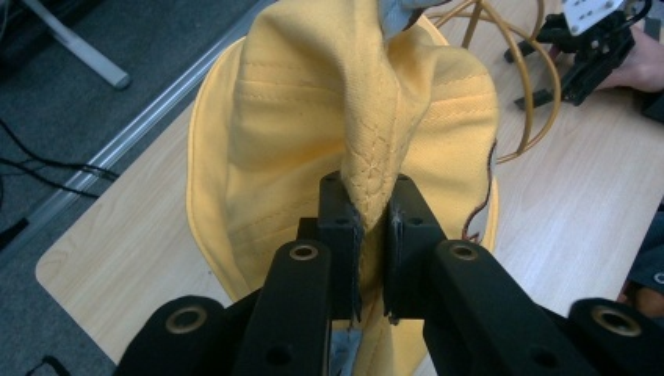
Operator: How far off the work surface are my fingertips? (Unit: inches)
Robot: 12.1 inches
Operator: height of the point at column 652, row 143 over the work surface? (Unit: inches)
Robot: 0.0 inches
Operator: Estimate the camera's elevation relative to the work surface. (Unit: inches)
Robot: 16.4 inches
